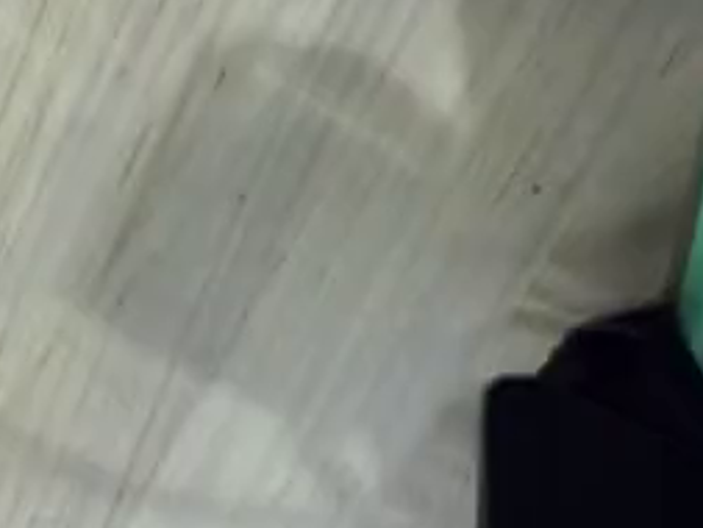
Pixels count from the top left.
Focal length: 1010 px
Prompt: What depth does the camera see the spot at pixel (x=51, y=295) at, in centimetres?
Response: 20.7 cm

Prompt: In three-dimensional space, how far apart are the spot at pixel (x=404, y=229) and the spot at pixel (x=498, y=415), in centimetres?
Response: 5.0 cm

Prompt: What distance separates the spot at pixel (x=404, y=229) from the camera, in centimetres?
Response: 19.8 cm

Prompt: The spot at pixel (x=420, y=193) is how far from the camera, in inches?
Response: 7.7 in

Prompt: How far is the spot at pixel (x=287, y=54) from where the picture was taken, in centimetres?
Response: 18.6 cm

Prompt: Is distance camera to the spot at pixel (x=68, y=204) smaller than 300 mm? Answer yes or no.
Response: yes

